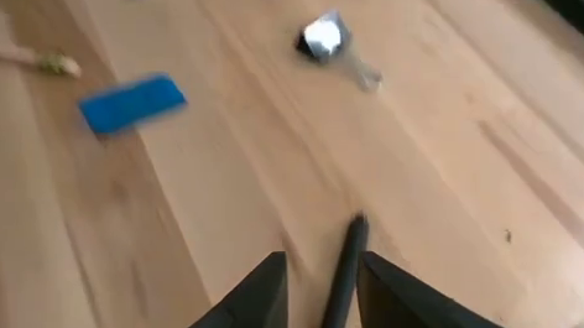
Is the blue eraser at (134, 104) located on the left relative to the gripper in this image?
Yes
tcp to the black pen at (334, 302) along the approach axis, how far
Around 4.8 cm
What left-right shift would put the TCP in line with the black pen at (334, 302)?
Right: 0.8 cm
In a straight line, how far is the binder clip at (322, 38) from the fingertips?
Around 17.7 cm
Vertically, in the gripper's view, how far is the black pen at (334, 302) from the jaws' center line?
Down: 4.6 cm
